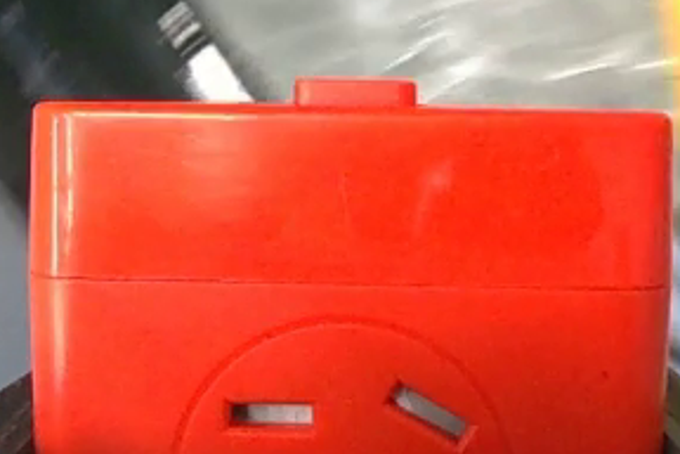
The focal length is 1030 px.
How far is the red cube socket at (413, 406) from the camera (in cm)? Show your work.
True span: about 5.6 cm
Edge pixels: (36, 396), (661, 413)
Apparent span = sqrt((661 - 36)^2 + (413 - 396)^2) = 625 px
Depth = focal length * true span / apparent span = 1030 * 5.6 / 625 = 9.2 cm
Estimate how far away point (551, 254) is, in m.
0.09
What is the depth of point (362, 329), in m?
0.09
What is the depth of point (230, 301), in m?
0.09
